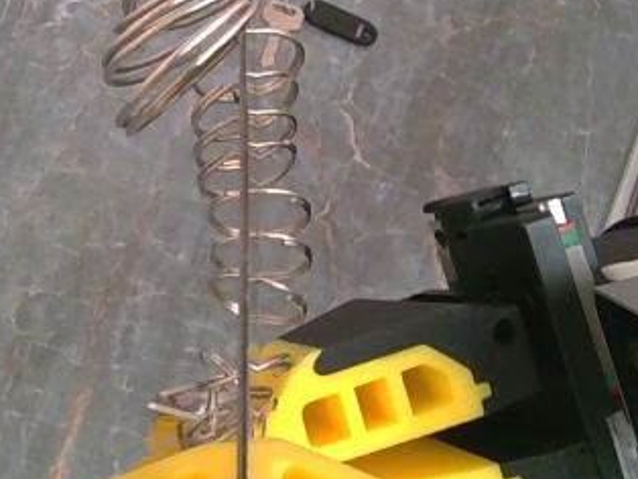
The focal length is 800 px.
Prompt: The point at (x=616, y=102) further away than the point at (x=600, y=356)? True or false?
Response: True.

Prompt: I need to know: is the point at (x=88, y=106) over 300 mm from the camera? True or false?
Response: True.

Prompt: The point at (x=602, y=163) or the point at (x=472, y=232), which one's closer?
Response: The closer one is the point at (x=472, y=232).

